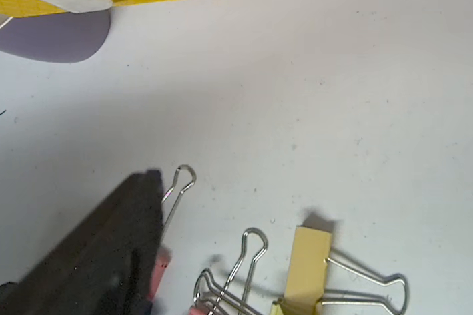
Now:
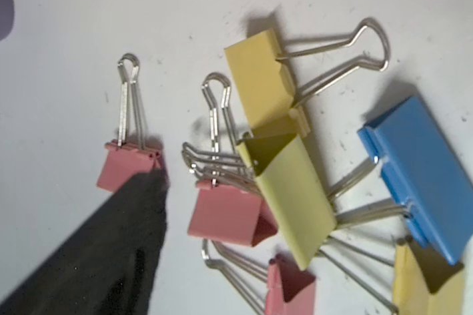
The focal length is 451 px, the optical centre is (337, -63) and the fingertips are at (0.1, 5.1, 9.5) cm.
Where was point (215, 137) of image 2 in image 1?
[230, 279]
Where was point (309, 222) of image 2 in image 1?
out of view
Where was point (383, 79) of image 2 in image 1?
out of view
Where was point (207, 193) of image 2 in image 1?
out of view
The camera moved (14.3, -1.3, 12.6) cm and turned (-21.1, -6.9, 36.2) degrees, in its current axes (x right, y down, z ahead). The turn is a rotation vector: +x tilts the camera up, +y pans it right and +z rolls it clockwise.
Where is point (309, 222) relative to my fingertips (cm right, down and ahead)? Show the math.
In image 1: out of view, so can't triangulate
Estimated depth ≈ 20.4 cm
Right of the camera ≈ -1.3 cm
Down from the camera ≈ 12.0 cm
Offset = (right, down, depth) - fingertips = (-1.3, 12.0, 20.4) - (0.1, 5.1, 9.5) = (-1.4, 6.9, 10.9) cm
Would the fingertips close on that exact spot? no
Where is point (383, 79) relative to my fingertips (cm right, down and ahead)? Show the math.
In image 1: out of view, so can't triangulate
Estimated depth ≈ 19.7 cm
Right of the camera ≈ 2.0 cm
Down from the camera ≈ 5.8 cm
Offset = (right, down, depth) - fingertips = (2.0, 5.8, 19.7) - (0.1, 5.1, 9.5) = (1.9, 0.7, 10.2) cm
Would the fingertips close on that exact spot? no
